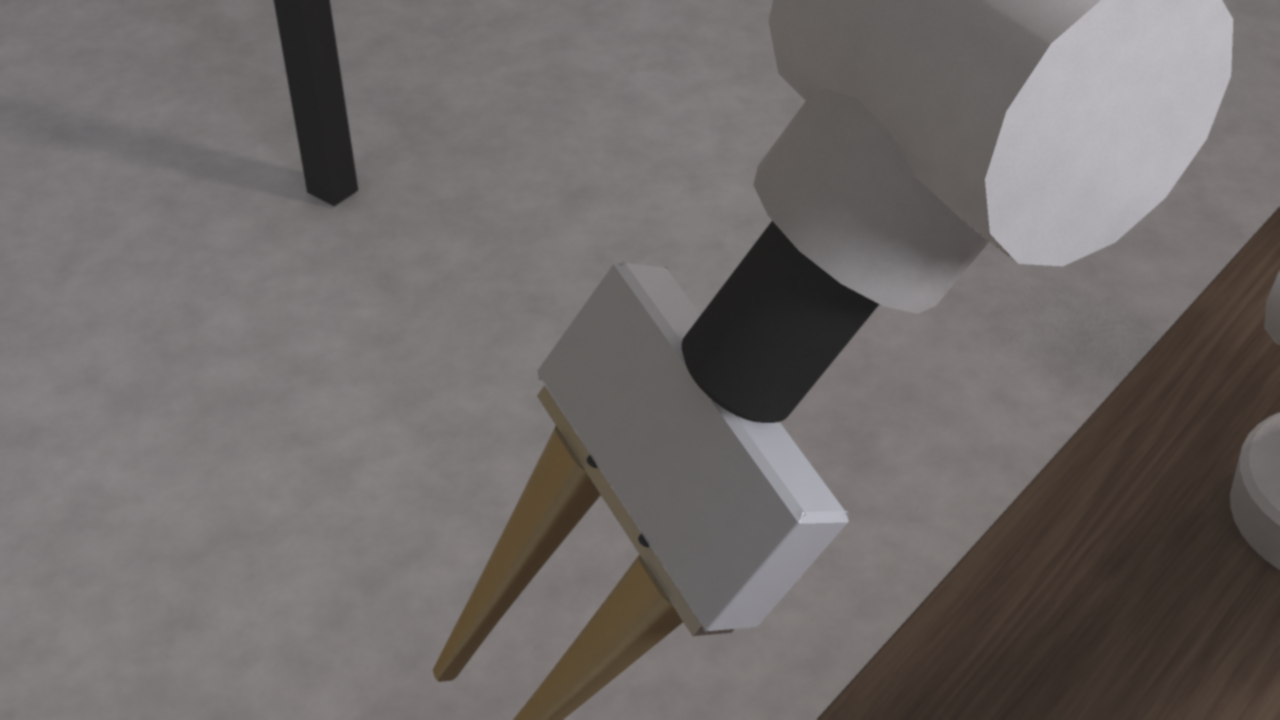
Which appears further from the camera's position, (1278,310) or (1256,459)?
(1256,459)

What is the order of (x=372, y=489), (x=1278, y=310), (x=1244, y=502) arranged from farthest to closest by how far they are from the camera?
(x=372, y=489), (x=1244, y=502), (x=1278, y=310)

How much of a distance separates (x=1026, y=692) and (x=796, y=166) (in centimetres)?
45.7

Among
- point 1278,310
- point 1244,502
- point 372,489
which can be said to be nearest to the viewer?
point 1278,310

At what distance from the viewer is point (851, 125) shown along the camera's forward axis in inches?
19.87

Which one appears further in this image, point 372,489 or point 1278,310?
point 372,489

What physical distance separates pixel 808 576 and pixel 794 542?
126.1cm

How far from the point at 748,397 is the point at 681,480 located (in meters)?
0.037

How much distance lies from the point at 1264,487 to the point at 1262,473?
1.0cm

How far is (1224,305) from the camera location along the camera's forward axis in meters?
1.111

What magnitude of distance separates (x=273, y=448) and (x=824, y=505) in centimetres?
146.3

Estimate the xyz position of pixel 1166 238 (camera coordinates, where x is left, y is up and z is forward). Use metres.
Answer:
(-0.618, 0.143, 2.178)

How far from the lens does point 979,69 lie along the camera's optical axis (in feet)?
1.518

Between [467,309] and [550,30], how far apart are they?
0.608 meters

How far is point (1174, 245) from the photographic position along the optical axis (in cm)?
216.7

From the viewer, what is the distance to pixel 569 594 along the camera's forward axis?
1780mm

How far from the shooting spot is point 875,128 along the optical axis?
1.640 feet

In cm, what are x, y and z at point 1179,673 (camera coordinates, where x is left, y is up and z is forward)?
(-26.2, -15.2, 90.2)

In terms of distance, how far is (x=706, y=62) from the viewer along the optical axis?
249.1cm

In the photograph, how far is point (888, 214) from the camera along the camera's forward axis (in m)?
0.505

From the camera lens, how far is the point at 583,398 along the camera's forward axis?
60.1 centimetres

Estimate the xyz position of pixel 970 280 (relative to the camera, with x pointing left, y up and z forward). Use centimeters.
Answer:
(-37.9, 9.1, 212.7)
